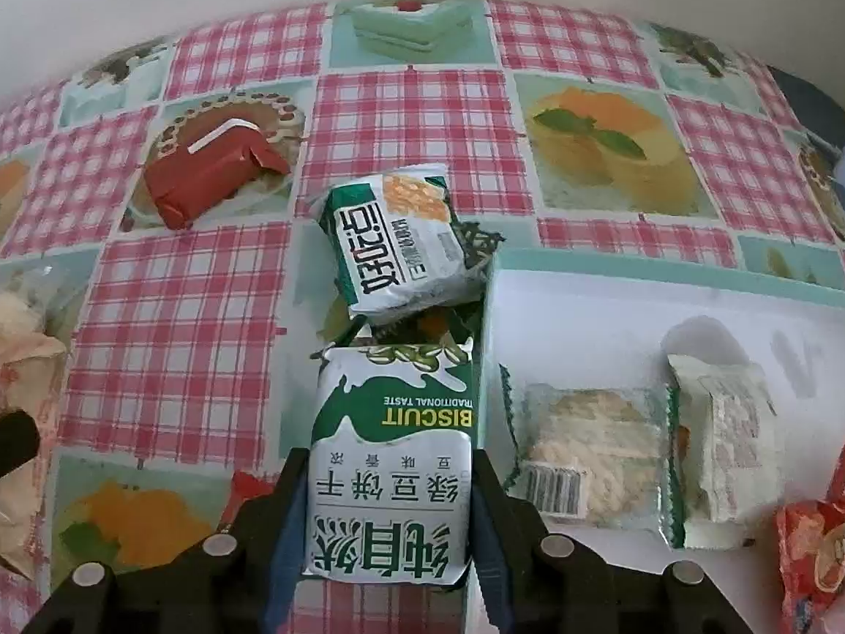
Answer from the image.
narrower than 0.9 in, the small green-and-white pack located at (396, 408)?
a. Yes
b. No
b
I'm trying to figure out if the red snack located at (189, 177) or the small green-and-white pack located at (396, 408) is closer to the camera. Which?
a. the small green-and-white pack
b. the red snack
a
